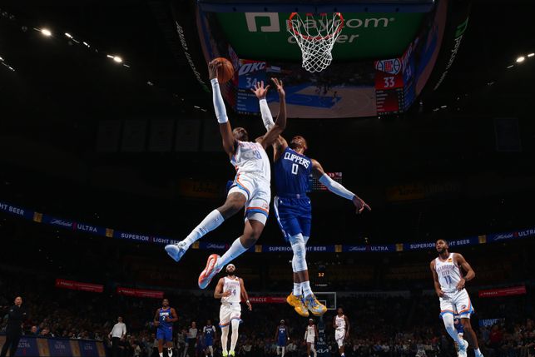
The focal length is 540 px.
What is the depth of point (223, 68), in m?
6.242
